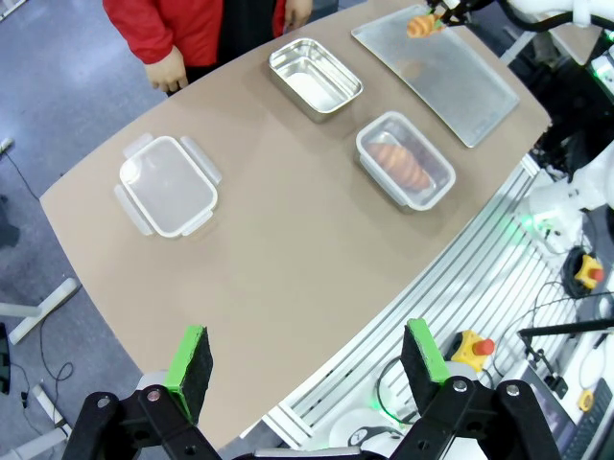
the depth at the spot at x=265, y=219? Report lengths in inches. Close to 24 inches.
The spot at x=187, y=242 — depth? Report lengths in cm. I'd estimate 58 centimetres.
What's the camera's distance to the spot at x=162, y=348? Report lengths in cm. Roughly 54 centimetres.
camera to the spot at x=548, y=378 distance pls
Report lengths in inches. 29 inches or so.
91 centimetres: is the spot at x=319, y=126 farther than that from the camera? Nope
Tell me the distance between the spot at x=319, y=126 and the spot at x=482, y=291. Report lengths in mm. ~566 millimetres
